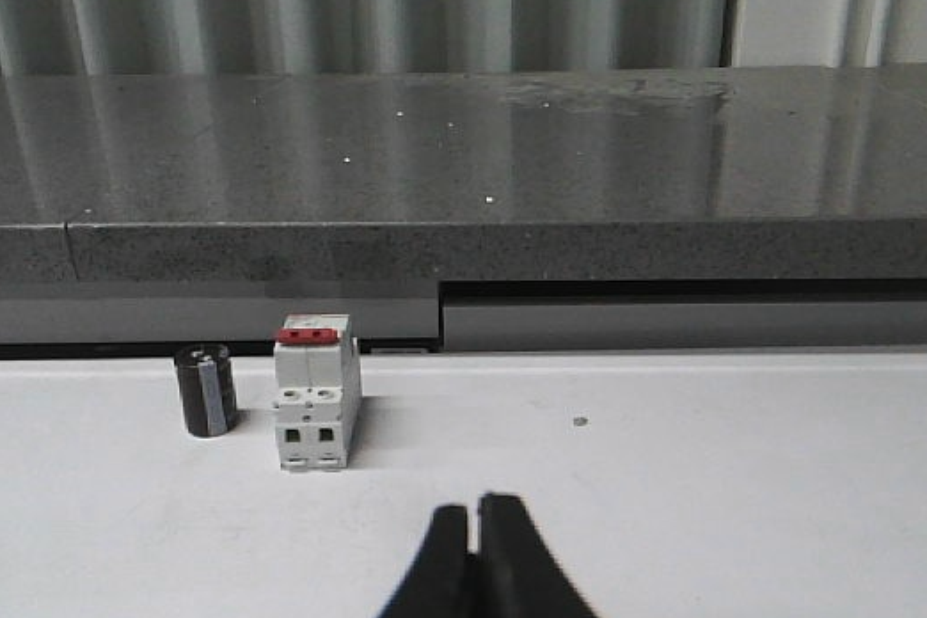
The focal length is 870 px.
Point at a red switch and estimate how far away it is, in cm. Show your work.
Pixel: (315, 393)
Edge pixels: (316, 315), (316, 467)
Apparent span = 467 - 315 = 152 px
Physical span ~ 8.1 cm
Distance = focal length * physical span / apparent span = 870 * 8.1 / 152 = 46.4 cm
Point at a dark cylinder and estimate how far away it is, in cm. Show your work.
Pixel: (206, 389)
Edge pixels: (199, 345), (214, 436)
Apparent span = sqrt((214 - 199)**2 + (436 - 345)**2) = 92 px
Physical span ~ 5.1 cm
Distance = focal length * physical span / apparent span = 870 * 5.1 / 92 = 48.2 cm
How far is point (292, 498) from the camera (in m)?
0.44
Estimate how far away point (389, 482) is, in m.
0.45
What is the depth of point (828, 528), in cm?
41.1
